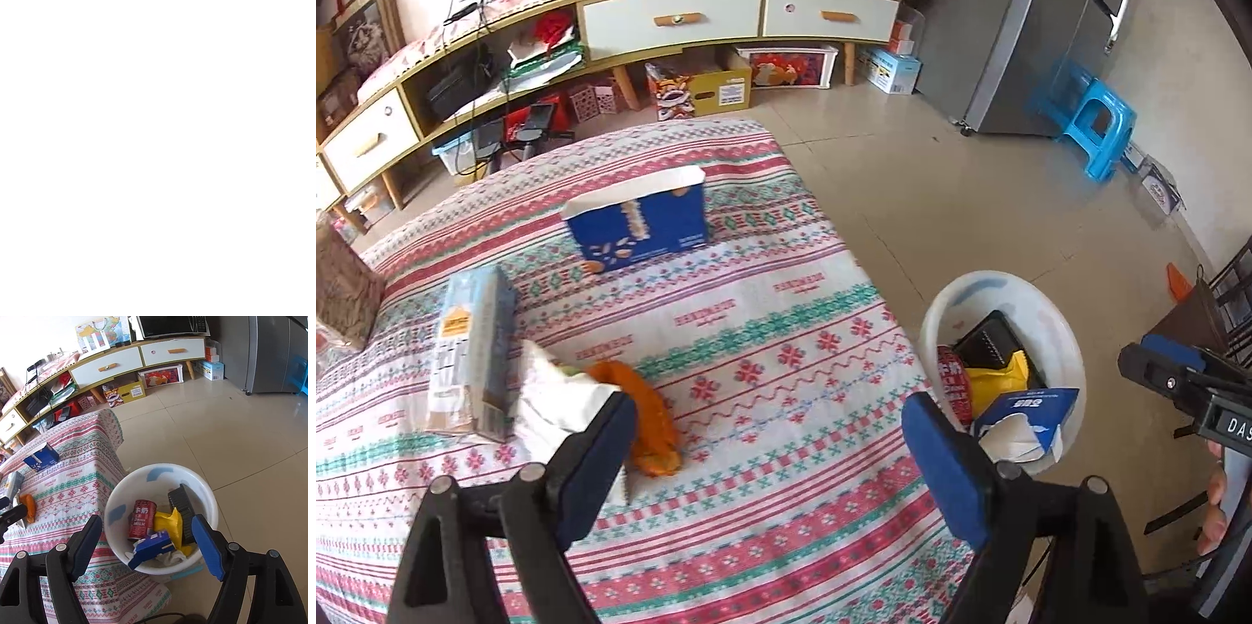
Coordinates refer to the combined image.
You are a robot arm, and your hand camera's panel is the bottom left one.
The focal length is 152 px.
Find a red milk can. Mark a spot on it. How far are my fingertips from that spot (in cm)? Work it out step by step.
Where the fingertips would meet: at (148, 519), depth ≈ 12.9 cm
Red milk can: at (141, 520), depth ≈ 27.9 cm
Ahead = object depth - fingertip depth = 27.9 - 12.9 = 15.0 cm
Right of the fingertips ≈ -1.2 cm
Down from the fingertips ≈ 4.6 cm
Straight-line distance = √(ahead² + right² + down²) = √(15.0² + (-1.2)² + 4.6²) = 15.7 cm
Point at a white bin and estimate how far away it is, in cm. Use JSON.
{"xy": [122, 486], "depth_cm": 27.3}
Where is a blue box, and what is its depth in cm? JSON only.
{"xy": [154, 547], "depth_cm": 17.5}
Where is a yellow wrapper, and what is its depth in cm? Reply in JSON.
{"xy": [171, 525], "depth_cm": 25.0}
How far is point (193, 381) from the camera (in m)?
1.00
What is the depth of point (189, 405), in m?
0.84
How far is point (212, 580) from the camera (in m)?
0.38
